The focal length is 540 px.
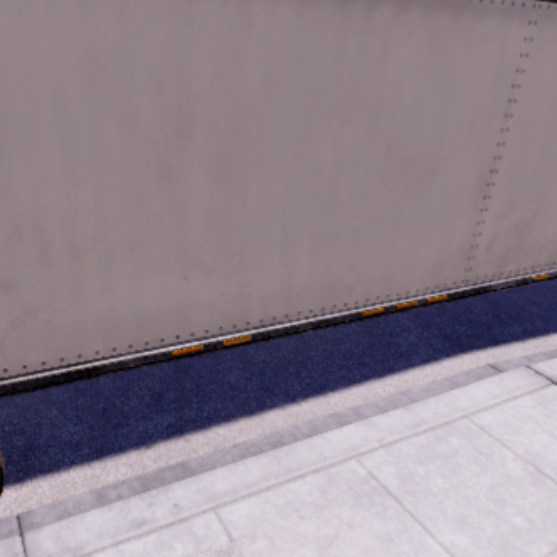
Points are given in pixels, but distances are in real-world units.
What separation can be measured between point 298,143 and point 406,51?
1.06 m

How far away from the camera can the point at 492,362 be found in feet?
21.4

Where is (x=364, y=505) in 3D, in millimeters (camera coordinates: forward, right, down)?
(3965, 596, 1638)

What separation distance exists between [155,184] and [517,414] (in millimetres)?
3891

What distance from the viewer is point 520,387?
5.53m

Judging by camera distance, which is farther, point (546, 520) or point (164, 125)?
point (546, 520)

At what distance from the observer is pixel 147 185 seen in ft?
11.0

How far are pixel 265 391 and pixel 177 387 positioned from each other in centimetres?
90

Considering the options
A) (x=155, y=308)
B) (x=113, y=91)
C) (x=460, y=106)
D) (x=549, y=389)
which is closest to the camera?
(x=113, y=91)

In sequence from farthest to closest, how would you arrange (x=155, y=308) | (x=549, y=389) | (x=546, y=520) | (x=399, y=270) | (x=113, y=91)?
(x=549, y=389)
(x=399, y=270)
(x=546, y=520)
(x=155, y=308)
(x=113, y=91)

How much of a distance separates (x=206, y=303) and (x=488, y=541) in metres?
2.52

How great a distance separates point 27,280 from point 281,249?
1.86 metres

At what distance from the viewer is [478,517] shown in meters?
3.99

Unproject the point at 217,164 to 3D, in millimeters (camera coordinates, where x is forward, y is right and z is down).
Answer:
(3575, -420, -764)

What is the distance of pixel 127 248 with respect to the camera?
136 inches

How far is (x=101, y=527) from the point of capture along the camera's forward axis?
348 cm

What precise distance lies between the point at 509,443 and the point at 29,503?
3.94 m

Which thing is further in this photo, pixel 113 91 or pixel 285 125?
pixel 285 125

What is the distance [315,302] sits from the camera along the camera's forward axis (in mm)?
4554

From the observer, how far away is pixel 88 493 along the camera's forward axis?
3992mm

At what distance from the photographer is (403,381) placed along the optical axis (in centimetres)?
596

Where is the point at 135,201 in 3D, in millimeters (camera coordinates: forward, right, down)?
(3357, -925, -495)

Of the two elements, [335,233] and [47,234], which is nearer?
[47,234]
